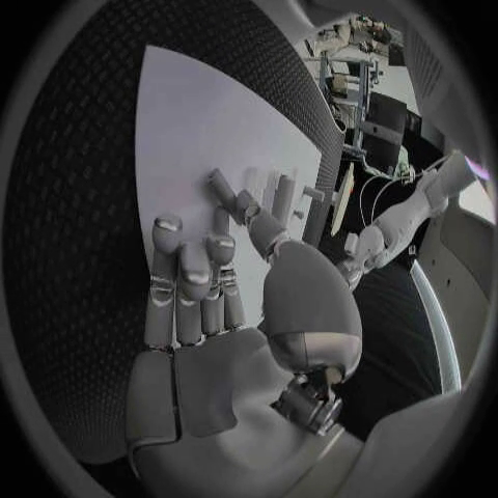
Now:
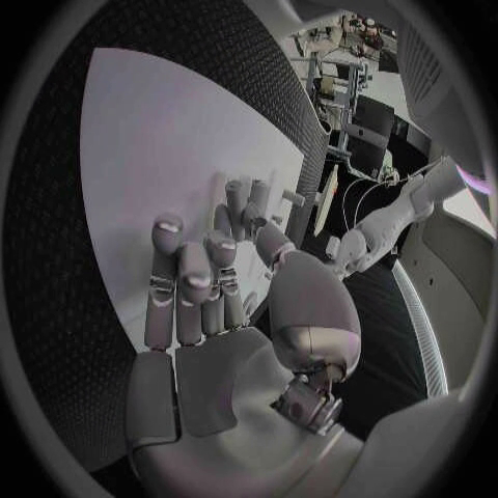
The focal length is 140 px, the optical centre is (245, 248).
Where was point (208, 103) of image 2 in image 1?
[235, 103]
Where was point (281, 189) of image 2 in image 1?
[302, 185]
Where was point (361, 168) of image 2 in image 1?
[376, 166]
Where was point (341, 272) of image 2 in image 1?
[360, 268]
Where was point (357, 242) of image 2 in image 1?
[375, 237]
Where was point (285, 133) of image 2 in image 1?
[303, 131]
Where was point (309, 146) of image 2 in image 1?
[326, 145]
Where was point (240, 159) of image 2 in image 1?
[264, 156]
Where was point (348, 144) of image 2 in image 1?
[363, 142]
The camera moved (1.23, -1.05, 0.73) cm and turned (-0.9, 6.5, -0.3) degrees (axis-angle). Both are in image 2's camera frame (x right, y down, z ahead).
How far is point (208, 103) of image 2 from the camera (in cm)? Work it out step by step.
In image 1: (235, 103)
Lens distortion: too large to triangulate
Depth ≈ 9.4 cm
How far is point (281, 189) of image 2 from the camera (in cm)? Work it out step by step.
In image 1: (302, 185)
Lens distortion: too large to triangulate
Depth ≈ 27.3 cm
